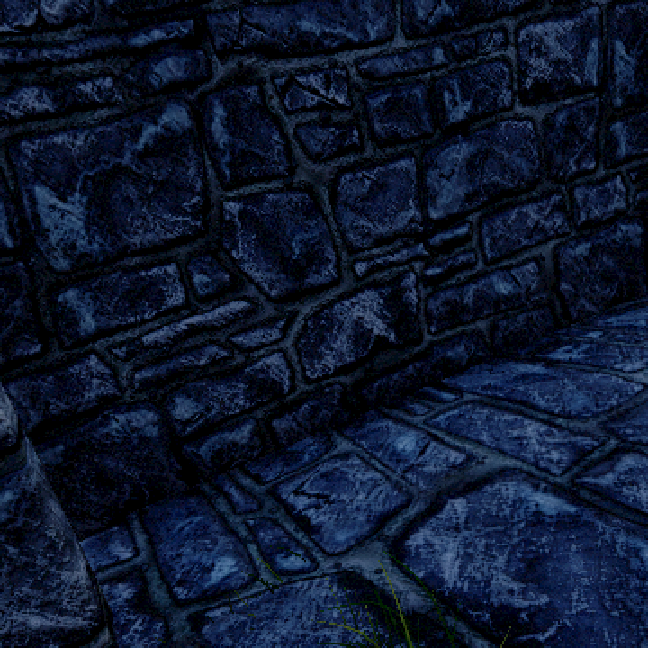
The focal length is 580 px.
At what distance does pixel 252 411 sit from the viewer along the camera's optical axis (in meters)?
4.18

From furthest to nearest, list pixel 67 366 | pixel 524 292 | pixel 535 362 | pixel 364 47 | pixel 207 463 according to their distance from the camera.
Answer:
pixel 524 292, pixel 535 362, pixel 364 47, pixel 207 463, pixel 67 366

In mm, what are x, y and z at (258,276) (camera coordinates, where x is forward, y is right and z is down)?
(4115, -469, -302)

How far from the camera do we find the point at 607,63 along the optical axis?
5.27m

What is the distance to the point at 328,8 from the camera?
13.7 ft

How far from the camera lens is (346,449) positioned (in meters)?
4.02

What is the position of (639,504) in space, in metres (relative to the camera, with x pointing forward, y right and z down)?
(2.67, 1.47, 0.86)

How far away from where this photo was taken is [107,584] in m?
3.03

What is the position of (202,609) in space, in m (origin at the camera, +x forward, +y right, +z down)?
(2.62, -0.60, 1.41)

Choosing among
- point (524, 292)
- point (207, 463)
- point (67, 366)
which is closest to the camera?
point (67, 366)

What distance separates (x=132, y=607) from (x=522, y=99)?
460 cm

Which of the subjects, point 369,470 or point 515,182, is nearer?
point 369,470

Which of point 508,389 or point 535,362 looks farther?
point 535,362

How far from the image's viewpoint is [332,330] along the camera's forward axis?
4396mm

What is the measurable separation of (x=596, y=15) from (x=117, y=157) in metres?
3.97

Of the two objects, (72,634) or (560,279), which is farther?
(560,279)

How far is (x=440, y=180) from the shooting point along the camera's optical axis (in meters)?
4.69

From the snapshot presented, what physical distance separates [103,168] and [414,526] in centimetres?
279

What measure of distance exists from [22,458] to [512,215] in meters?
4.18

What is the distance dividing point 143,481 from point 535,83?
428 centimetres

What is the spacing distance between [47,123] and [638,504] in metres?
3.75

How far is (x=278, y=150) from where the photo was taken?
4.11m

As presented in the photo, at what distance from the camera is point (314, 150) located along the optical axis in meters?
4.22
